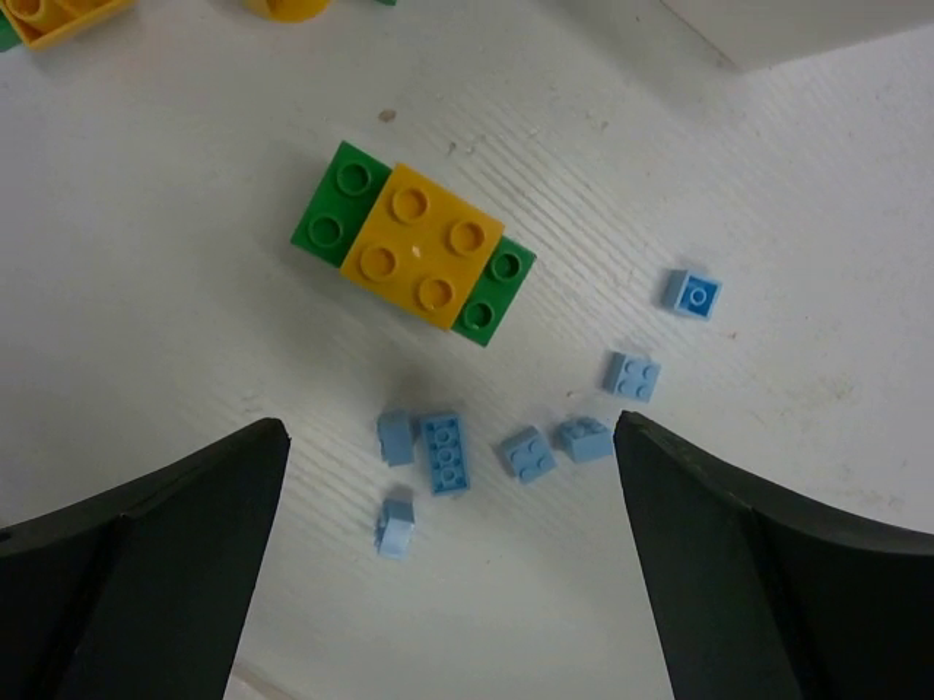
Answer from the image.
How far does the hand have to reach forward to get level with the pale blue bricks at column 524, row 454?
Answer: Along where the gripper points, the separation between its tips and the pale blue bricks at column 524, row 454 is 3.2 centimetres.
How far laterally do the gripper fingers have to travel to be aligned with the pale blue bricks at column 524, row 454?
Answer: The left-right offset of the pale blue bricks at column 524, row 454 with respect to the end effector is 2.6 centimetres right.
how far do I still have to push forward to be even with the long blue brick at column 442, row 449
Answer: The long blue brick at column 442, row 449 lies ahead of the gripper tips, along the gripper axis, by 3.2 centimetres.
